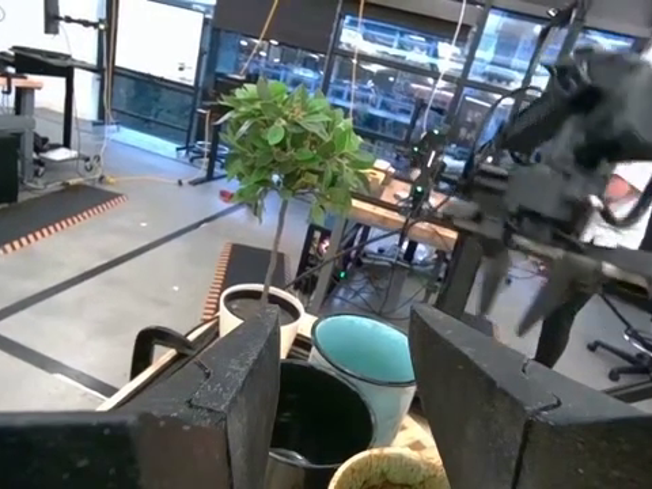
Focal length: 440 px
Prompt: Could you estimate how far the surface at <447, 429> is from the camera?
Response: 0.08 meters

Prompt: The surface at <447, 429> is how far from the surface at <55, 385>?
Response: 2.11 meters

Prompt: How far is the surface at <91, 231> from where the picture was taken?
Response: 3.22 meters

